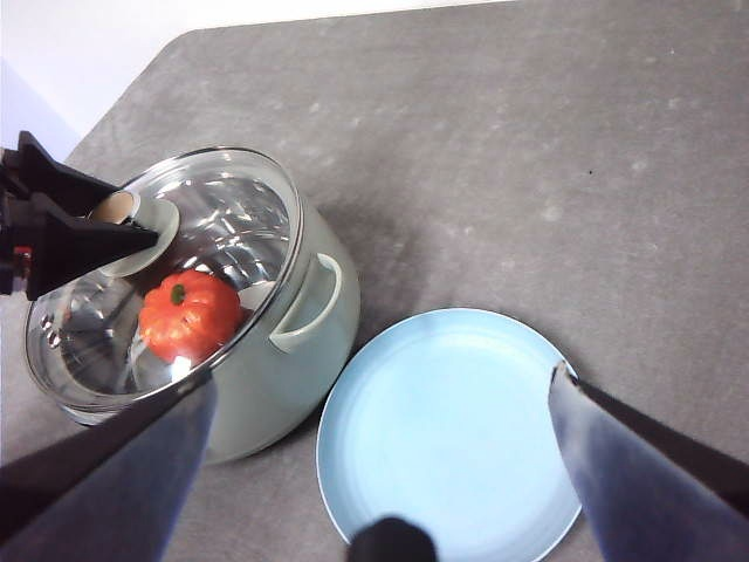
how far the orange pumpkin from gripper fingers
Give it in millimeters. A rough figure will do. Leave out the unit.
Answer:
315
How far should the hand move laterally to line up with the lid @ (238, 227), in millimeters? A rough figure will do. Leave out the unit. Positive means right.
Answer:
-136
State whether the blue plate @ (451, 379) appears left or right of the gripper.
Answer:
right
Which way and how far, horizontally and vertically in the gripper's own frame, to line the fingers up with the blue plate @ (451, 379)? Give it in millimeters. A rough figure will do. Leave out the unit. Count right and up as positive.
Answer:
[54, -155]
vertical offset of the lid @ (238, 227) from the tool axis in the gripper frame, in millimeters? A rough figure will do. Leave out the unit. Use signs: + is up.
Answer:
-62
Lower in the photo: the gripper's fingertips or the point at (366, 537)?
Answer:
the point at (366, 537)
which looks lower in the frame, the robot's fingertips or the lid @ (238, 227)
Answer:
the robot's fingertips
